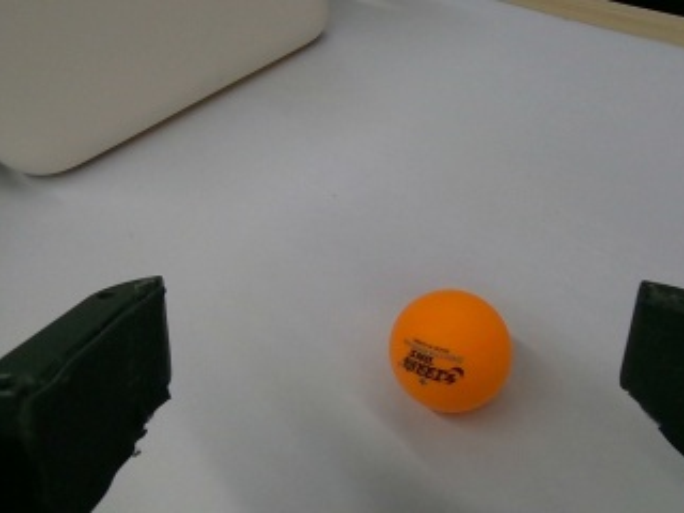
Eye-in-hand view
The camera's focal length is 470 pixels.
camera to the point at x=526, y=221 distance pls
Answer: 211 mm
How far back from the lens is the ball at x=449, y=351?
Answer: 139 mm
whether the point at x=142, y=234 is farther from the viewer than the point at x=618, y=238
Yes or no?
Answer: Yes
